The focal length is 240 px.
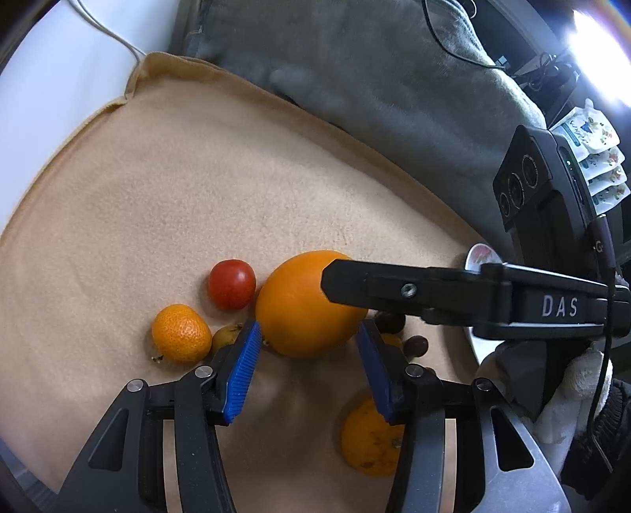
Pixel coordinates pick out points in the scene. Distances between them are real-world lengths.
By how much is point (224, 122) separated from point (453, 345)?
0.341 metres

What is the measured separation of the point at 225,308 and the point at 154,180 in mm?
119

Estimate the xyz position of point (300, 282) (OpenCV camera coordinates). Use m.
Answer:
(-0.006, 0.011, 0.129)

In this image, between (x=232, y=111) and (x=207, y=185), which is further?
(x=232, y=111)

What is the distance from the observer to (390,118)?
19.6cm

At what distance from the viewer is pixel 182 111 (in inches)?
7.24

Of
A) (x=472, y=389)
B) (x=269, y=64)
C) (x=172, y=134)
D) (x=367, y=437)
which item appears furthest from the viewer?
(x=269, y=64)

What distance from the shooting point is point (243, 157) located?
0.197m

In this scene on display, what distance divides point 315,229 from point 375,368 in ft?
0.459

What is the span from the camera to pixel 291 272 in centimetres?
13.4

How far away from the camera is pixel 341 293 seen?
3.71 inches

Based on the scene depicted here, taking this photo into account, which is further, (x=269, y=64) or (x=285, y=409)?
(x=269, y=64)

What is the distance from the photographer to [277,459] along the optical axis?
12.9 cm

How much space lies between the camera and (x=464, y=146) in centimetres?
19.5

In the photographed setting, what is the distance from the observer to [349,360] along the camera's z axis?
0.179 m

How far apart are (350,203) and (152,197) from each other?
0.178m

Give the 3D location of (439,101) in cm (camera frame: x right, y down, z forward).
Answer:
(12.3, -15.4, 17.1)

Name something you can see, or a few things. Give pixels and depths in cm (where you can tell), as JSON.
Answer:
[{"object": "small mandarin", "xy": [182, 334], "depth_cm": 11.2}, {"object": "large orange", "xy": [308, 304], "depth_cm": 12.4}, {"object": "grey cushion", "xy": [375, 79], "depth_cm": 17.2}, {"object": "tan cloth", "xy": [197, 197], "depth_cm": 16.9}, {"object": "white plate", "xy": [479, 261]}, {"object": "red tomato", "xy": [232, 289], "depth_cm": 14.1}]
